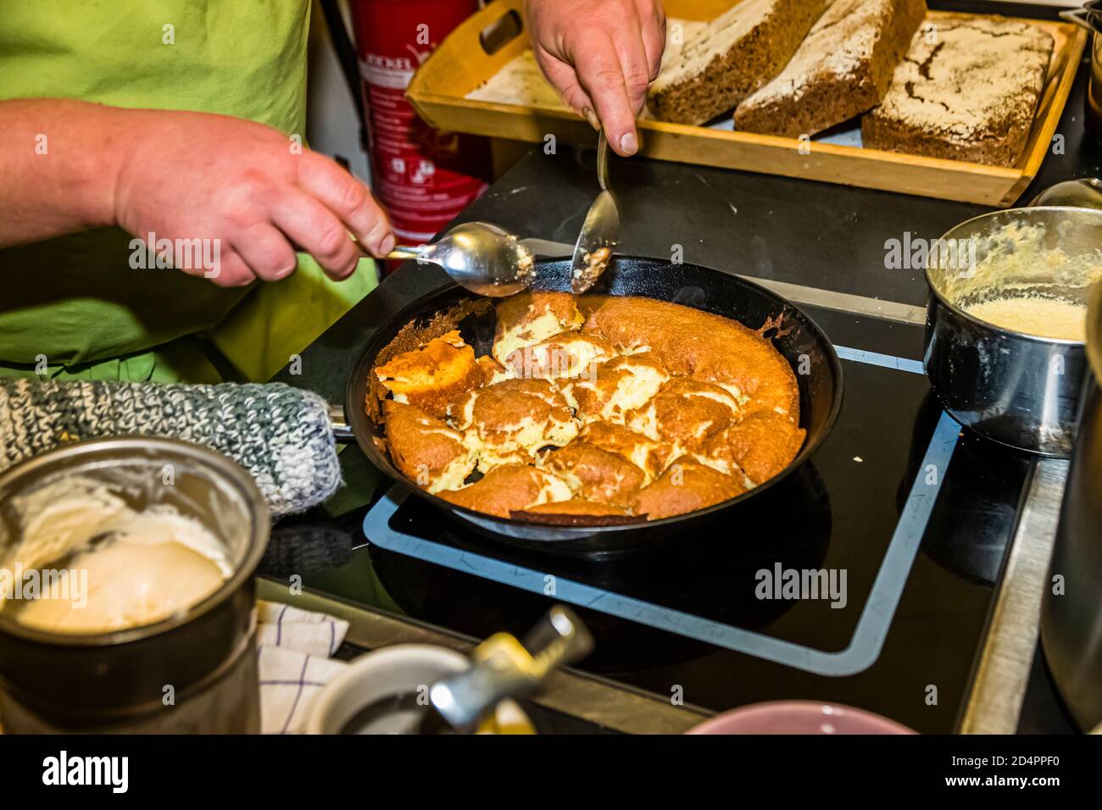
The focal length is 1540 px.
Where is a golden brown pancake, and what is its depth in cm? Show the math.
Location: (593, 410)
Edges: (368, 410), (798, 407)
Span in the image = √((798 - 368)² + (410 - 407)²) = 430 px
Real span ≈ 25.1 cm
Depth = focal length × real span / span in the image = 1540 × 25.1 / 430 = 89.9 cm
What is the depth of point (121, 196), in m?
0.801
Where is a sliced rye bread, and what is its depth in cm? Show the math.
Location: (965, 91)
Edges: (865, 145), (1053, 43)
Span in the image = √((1053 - 865)² + (145 - 43)²) = 214 px
Real span ≈ 16.5 cm
Depth = focal length × real span / span in the image = 1540 × 16.5 / 214 = 118.7 cm
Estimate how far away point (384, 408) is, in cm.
90.3
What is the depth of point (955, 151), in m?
1.146
